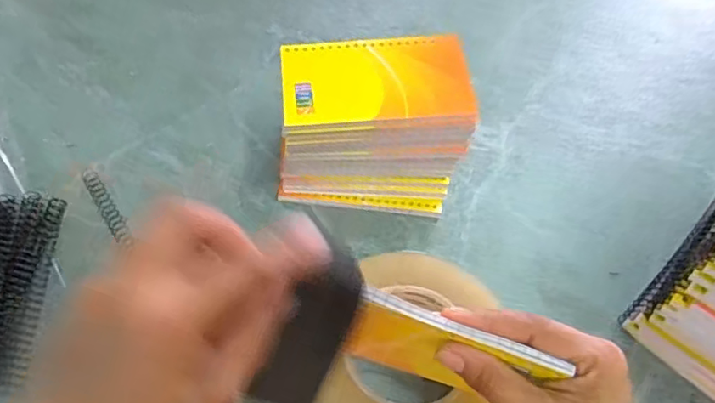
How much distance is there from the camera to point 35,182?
0.46m

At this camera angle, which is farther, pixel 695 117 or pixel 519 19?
pixel 519 19

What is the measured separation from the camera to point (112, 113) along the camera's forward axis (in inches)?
20.16

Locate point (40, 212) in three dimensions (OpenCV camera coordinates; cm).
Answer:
(-25.3, 0.8, 44.1)

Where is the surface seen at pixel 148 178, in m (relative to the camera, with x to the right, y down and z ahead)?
(-0.173, -0.019, 0.465)

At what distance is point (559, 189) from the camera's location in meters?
0.49

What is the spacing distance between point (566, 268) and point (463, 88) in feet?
0.52

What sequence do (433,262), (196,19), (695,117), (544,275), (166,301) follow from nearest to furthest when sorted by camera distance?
1. (166,301)
2. (433,262)
3. (544,275)
4. (695,117)
5. (196,19)

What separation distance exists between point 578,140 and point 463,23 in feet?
0.59

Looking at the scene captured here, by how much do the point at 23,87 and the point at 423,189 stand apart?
1.258 feet

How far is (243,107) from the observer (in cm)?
52.6

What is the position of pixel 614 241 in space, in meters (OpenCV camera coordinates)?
(0.197, 0.032, 0.464)

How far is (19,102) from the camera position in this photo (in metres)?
0.52

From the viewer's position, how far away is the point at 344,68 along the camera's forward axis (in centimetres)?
42.7

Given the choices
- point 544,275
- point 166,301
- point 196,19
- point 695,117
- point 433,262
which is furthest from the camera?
point 196,19

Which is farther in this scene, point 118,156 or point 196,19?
point 196,19

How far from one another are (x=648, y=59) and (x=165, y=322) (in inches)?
21.53

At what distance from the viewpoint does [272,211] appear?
18.38 inches

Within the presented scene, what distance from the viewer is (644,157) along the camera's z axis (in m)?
0.51

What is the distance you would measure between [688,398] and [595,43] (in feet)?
1.16

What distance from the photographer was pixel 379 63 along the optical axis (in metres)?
0.43

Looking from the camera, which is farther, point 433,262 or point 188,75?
point 188,75

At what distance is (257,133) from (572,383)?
1.112 ft
